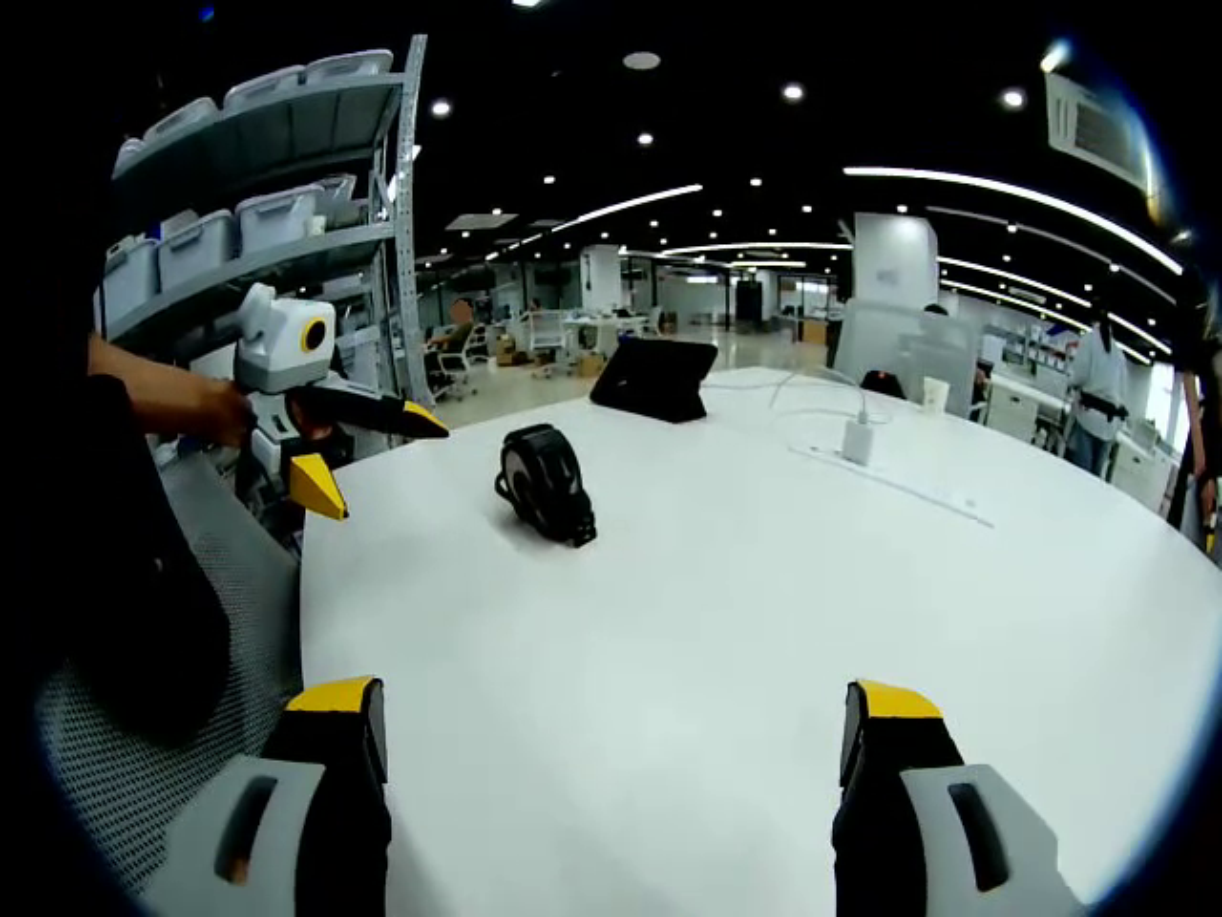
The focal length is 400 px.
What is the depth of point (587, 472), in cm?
45.9
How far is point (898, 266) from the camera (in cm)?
355.9
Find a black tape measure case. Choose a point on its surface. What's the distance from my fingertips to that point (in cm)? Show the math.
Where the fingertips would meet: at (627, 670), depth ≈ 12.5 cm
Black tape measure case: at (541, 472), depth ≈ 31.6 cm
Forward = object depth − fingertip depth = 31.6 − 12.5 = 19.1 cm
Right of the fingertips ≈ -6.3 cm
Down from the fingertips ≈ -7.2 cm
Distance = √(forward² + right² + down²) = √(19.1² + (-6.3)² + (-7.2)²) = 21.4 cm
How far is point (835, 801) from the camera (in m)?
0.12
